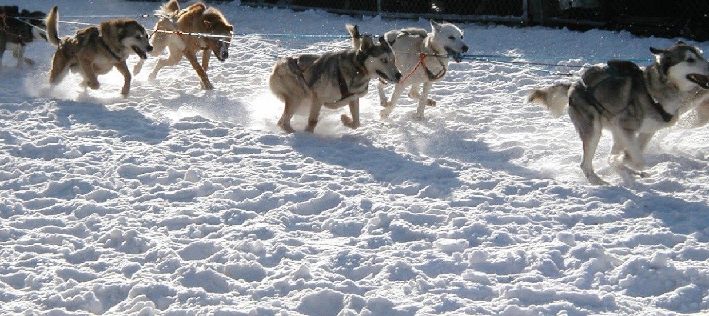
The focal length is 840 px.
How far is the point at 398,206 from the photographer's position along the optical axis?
526cm

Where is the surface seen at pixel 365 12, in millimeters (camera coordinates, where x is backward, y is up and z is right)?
(-12711, 2206, 169)

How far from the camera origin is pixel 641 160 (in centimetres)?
577

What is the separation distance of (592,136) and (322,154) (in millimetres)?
2023

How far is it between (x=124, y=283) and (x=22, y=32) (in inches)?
249

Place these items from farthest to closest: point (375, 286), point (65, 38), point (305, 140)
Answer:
1. point (65, 38)
2. point (305, 140)
3. point (375, 286)

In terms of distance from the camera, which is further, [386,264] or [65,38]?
[65,38]

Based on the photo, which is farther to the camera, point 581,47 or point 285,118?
point 581,47

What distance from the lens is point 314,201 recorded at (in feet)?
17.7

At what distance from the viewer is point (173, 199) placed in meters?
5.49

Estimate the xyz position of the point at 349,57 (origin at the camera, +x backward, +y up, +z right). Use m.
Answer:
(-7.01, 0.84, -0.05)

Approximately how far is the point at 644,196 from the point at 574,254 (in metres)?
1.12

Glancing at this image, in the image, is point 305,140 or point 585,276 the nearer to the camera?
point 585,276

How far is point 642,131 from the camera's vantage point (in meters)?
5.86

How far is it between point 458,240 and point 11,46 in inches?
278

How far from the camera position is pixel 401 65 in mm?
7668

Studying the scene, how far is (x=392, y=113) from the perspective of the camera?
310 inches

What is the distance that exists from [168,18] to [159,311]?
18.9 feet

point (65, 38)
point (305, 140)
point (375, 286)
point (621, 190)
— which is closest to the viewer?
point (375, 286)

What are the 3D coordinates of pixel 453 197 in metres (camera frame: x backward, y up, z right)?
(-5.43, -0.26, 0.64)

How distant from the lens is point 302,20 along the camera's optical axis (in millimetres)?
12773

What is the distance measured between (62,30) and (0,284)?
29.5 ft

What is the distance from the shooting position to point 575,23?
35.2 ft
